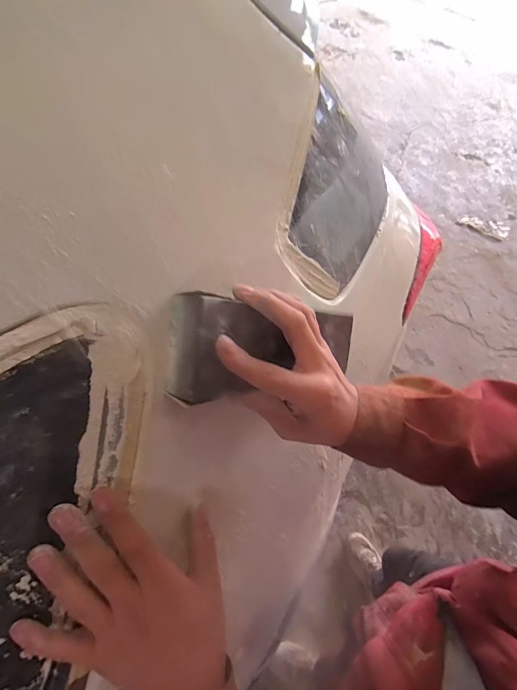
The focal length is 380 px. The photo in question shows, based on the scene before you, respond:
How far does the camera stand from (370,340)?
1.806ft

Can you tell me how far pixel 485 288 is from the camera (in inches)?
84.41

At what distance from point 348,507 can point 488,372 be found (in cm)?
104.9

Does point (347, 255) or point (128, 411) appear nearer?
point (128, 411)

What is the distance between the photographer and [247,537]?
1.266 feet

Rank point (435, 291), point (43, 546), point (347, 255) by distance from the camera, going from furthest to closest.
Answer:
point (435, 291) > point (347, 255) > point (43, 546)

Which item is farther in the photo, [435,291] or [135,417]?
[435,291]

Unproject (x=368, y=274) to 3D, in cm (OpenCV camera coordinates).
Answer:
(16.1, -10.3, 55.6)

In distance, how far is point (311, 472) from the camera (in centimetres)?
45.1

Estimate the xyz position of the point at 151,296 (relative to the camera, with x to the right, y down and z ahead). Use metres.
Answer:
(-0.070, -0.032, 0.247)

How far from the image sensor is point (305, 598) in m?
1.219

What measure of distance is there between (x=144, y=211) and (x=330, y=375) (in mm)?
176

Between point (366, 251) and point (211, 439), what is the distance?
1.199 ft

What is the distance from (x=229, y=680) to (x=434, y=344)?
1.924 m

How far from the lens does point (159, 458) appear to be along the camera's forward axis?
10.99 inches

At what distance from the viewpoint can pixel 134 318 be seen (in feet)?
0.785

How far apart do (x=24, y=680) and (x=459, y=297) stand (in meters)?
2.297

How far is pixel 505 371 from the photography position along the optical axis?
6.343 ft

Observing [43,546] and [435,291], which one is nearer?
[43,546]

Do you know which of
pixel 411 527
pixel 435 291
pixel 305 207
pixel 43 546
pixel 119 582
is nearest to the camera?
pixel 43 546

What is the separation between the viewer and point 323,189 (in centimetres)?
40.7

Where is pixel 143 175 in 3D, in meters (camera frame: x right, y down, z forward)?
(-0.071, -0.105, 0.234)

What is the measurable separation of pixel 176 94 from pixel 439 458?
344 millimetres
